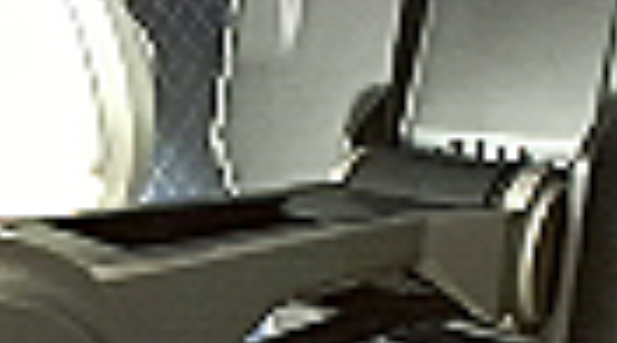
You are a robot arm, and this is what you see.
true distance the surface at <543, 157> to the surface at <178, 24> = 868 mm
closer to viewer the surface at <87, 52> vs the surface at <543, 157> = The surface at <543, 157>
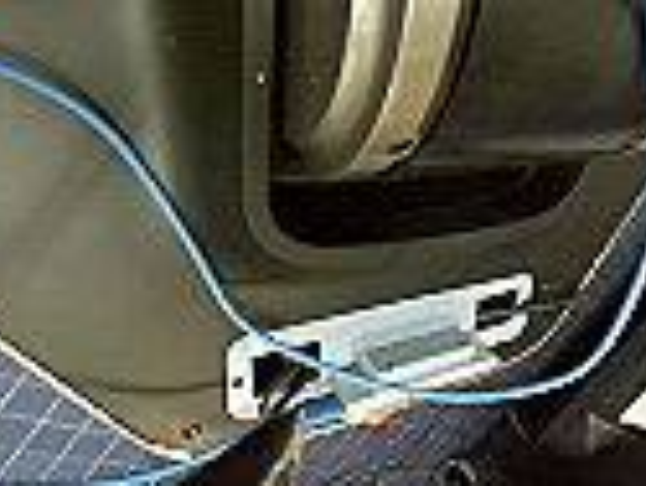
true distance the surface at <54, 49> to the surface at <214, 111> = 55 mm
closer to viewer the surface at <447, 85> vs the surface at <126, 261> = The surface at <447, 85>
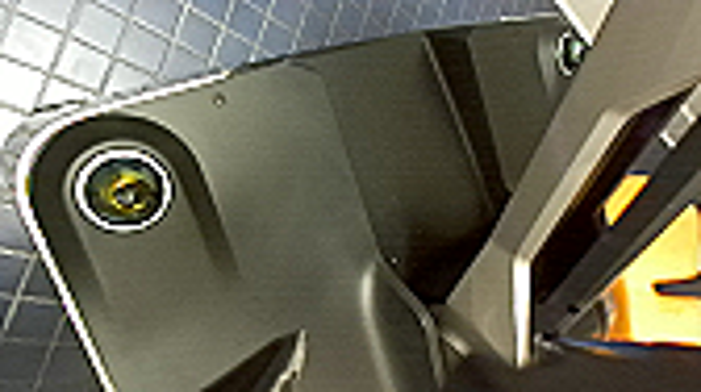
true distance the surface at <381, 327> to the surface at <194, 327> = 160 mm
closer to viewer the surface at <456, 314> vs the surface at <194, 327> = The surface at <194, 327>
